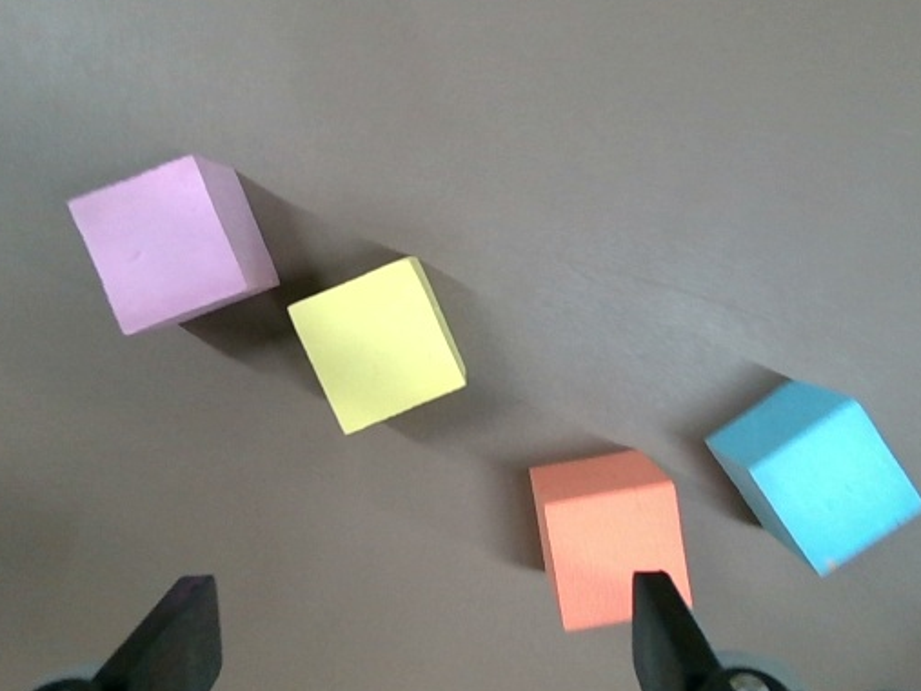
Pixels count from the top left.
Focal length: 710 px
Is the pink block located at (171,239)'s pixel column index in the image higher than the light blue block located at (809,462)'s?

no

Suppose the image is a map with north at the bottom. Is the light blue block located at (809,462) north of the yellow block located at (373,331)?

yes

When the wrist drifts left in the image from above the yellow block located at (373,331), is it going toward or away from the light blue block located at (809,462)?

away from

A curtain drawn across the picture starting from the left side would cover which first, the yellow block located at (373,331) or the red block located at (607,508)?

the yellow block

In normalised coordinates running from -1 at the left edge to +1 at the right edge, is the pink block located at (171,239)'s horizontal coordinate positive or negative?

negative

